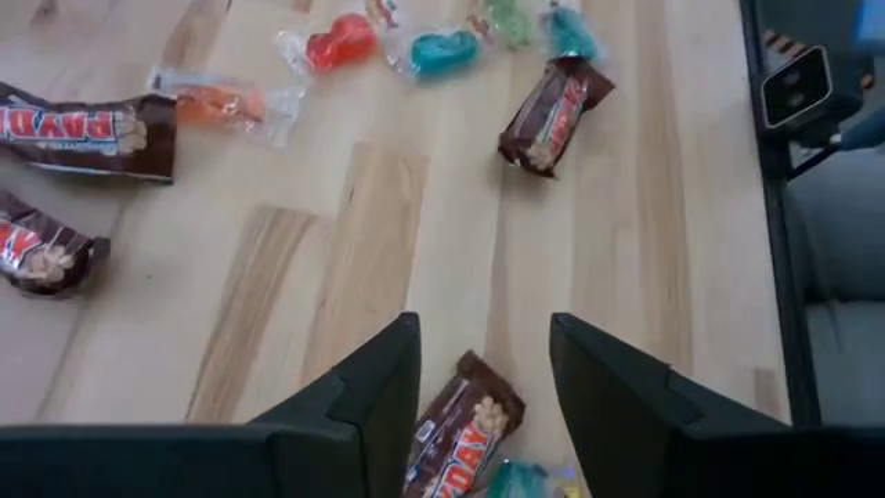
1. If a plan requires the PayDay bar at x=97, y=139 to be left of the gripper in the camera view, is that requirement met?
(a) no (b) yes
(b) yes
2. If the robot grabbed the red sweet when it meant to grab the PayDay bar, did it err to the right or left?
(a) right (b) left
(a) right
